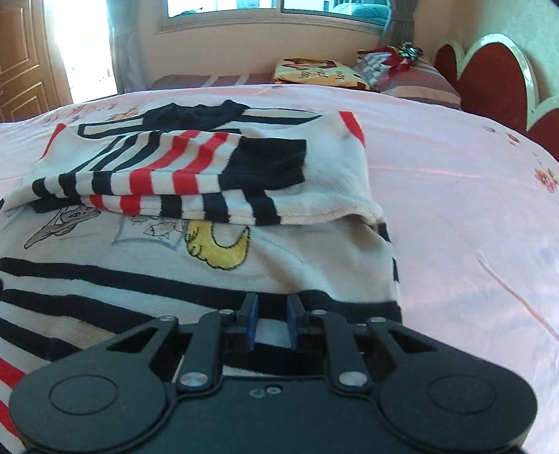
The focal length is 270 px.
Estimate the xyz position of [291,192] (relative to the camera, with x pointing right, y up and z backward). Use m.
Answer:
(0.010, 0.028, -0.218)

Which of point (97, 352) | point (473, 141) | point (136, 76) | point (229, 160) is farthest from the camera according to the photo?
point (136, 76)

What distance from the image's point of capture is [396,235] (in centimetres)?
20.3

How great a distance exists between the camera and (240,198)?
21.3 centimetres

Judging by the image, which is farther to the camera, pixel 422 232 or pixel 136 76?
pixel 136 76

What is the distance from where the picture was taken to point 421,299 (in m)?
0.158

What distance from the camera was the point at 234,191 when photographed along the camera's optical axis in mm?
221

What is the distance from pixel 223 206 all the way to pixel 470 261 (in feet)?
0.685

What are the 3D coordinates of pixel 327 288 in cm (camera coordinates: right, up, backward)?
(2.8, -3.6, -15.6)

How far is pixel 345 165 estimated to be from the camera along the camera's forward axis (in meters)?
0.239

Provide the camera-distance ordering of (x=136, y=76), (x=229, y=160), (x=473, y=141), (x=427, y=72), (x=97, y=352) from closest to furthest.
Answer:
(x=97, y=352)
(x=229, y=160)
(x=473, y=141)
(x=427, y=72)
(x=136, y=76)

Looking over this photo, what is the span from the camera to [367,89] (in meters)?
1.130

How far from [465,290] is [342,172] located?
5.62 inches

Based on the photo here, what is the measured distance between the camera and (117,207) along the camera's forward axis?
201mm

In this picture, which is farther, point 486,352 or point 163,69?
point 163,69

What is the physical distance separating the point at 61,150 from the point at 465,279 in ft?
1.613

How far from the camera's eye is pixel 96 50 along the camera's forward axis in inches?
90.53

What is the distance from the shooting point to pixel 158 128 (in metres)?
0.324

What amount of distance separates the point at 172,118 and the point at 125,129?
2.87 inches

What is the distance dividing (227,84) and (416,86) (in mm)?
1043

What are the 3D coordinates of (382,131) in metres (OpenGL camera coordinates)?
(0.143, 0.135, -0.341)

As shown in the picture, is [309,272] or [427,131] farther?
[427,131]

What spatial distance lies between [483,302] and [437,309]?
0.048 m
